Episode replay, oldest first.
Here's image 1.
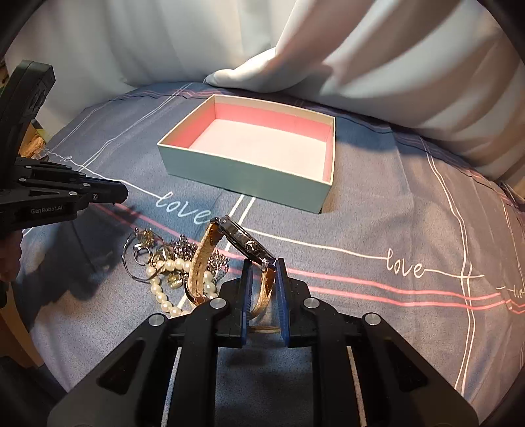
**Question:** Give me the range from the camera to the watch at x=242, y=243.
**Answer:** 11.5 centimeters, roughly.

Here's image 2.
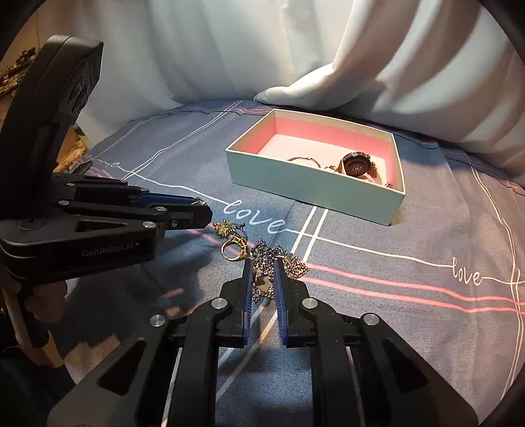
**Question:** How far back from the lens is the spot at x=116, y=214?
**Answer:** The camera is 8.5 centimeters from the spot at x=116, y=214.

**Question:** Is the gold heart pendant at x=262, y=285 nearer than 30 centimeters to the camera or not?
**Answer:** yes

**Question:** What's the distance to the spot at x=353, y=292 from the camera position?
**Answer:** 14.2 centimeters or so.

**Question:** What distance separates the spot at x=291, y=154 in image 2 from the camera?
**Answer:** I'd say 29.2 centimeters.

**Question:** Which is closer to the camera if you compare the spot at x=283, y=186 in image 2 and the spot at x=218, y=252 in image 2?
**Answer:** The spot at x=218, y=252 in image 2 is nearer the lens.

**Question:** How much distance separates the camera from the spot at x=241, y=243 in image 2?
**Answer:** Estimated at 18.4 centimeters.

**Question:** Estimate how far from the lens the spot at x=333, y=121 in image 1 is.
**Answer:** Its depth is about 26.0 centimeters.

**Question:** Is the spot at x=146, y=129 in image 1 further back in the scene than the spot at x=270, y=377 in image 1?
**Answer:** yes

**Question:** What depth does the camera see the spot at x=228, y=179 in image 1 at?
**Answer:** Close to 21.7 centimeters.

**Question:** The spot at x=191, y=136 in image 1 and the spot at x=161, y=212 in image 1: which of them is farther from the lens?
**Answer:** The spot at x=191, y=136 in image 1 is the farther one.

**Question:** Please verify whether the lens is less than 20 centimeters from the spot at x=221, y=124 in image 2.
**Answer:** no

